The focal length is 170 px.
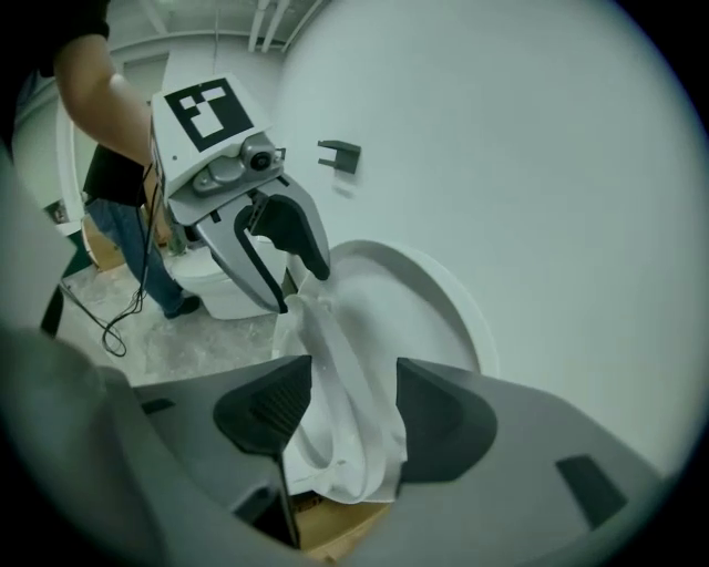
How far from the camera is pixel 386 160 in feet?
1.342

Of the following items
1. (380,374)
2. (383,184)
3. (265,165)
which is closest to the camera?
(265,165)

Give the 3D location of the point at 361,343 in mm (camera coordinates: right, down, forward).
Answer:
(13, 94, 230)

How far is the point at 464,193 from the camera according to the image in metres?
0.268

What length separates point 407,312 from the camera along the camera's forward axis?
0.169 meters

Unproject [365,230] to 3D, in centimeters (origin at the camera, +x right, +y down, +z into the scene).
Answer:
(4.0, -15.9, 54.4)

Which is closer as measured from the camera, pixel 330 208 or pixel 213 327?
pixel 330 208

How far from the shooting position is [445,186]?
0.972 feet

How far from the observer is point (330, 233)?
0.749m

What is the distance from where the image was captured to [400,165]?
0.375 meters

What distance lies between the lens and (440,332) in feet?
0.448

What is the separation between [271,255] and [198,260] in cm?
47.8

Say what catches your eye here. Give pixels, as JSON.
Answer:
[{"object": "seat ring", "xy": [343, 377]}]

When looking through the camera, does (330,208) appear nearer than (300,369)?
No

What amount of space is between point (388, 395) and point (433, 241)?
1.032ft

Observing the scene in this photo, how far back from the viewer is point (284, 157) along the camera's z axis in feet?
4.061

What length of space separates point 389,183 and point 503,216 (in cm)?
29.9

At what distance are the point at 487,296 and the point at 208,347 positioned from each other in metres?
1.335
